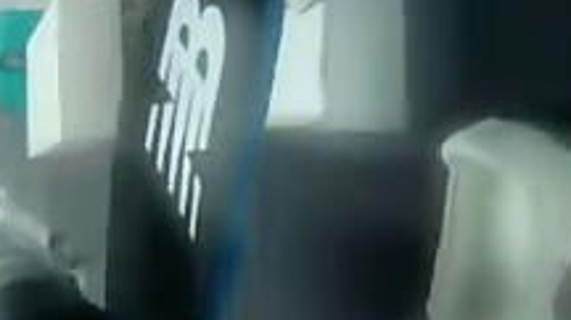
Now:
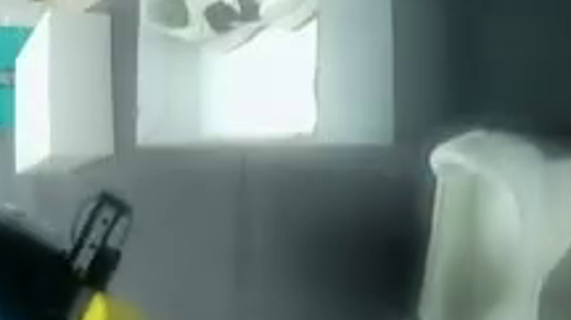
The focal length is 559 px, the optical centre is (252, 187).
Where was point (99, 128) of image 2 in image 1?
[110, 112]
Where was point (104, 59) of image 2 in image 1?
[113, 42]
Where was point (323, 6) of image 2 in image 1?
out of view
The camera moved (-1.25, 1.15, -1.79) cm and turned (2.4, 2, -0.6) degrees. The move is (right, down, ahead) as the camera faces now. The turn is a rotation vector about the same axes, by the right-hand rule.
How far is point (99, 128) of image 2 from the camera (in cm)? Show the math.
Same point in image 1: (110, 112)
Lens distortion: small
With the camera's turn undone = (110, 112) rotated by (-2.4, -2, 0.6) degrees = (90, 134)
Shift in x = 90 − 99 = -9 px, too small to triangulate
Depth by eye ≈ 112.1 cm
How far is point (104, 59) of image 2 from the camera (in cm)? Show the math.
Same point in image 1: (113, 42)
Lens distortion: too large to triangulate
Depth by eye ≈ 112.8 cm
